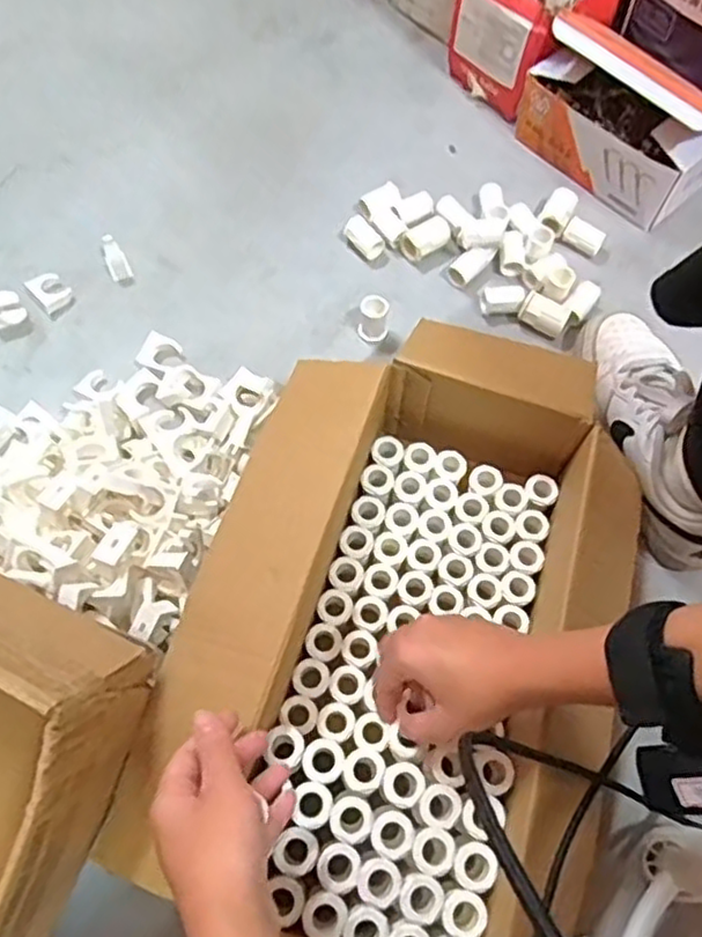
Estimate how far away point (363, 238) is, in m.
0.719
